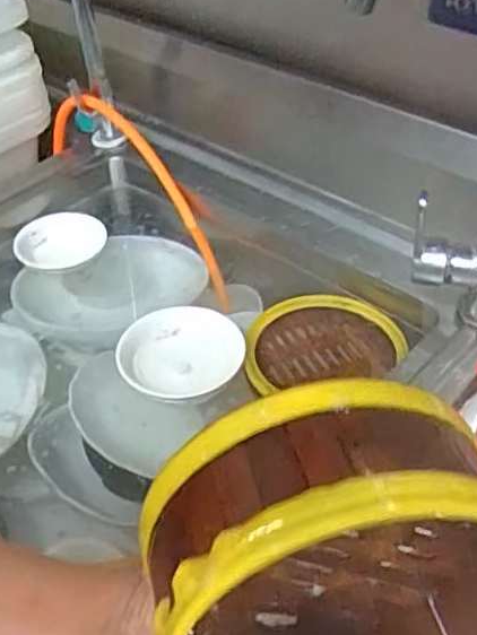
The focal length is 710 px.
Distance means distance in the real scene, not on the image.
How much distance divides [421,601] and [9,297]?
62.6 centimetres

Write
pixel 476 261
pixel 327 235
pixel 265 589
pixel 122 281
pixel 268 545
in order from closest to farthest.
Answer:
pixel 268 545, pixel 265 589, pixel 476 261, pixel 327 235, pixel 122 281

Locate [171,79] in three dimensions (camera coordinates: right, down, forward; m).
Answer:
(-0.089, -0.312, 0.938)

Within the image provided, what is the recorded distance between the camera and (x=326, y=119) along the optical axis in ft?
2.776

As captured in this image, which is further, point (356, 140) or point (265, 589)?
point (356, 140)

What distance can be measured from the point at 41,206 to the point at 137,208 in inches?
4.89

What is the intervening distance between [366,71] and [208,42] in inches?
7.69

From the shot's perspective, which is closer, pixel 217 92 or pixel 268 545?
pixel 268 545

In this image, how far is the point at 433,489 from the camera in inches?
9.90

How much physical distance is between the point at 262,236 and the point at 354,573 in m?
0.562

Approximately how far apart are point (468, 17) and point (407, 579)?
0.541m

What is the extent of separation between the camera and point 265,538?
246 mm

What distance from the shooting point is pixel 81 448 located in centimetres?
67.8

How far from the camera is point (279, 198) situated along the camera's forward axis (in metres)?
0.853

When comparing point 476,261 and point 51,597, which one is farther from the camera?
point 476,261

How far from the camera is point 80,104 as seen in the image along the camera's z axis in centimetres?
90.7

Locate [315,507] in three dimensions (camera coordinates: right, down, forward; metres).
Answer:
(0.027, 0.066, 0.245)

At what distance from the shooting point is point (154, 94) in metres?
0.971

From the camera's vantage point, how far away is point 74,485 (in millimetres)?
673

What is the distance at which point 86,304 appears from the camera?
83.3 cm

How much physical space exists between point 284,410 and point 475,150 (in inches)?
19.92

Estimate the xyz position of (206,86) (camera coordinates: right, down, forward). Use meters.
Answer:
(-0.042, -0.297, 0.921)

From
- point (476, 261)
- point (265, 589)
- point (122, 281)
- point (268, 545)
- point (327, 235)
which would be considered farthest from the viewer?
point (122, 281)
